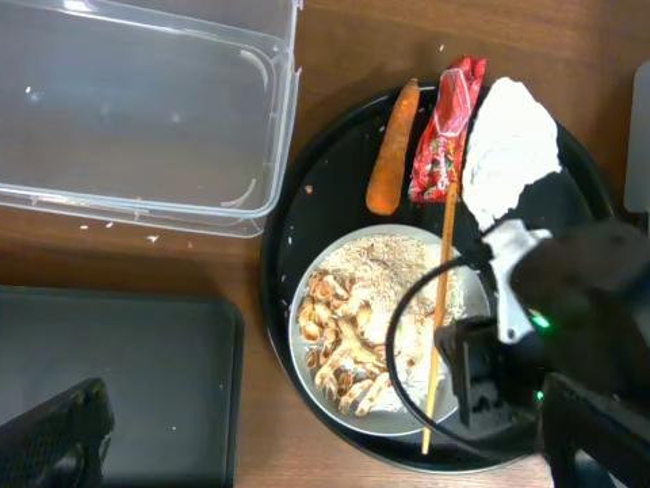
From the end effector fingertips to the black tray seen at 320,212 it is 32 cm.
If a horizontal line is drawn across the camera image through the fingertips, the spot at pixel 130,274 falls above it.
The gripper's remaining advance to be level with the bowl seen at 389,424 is 21 cm.
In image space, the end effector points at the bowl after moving down.
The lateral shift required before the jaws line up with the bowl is 5 cm to the right.
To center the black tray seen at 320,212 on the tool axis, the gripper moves 1 cm to the left and 8 cm down.
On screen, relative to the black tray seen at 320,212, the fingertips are lower.
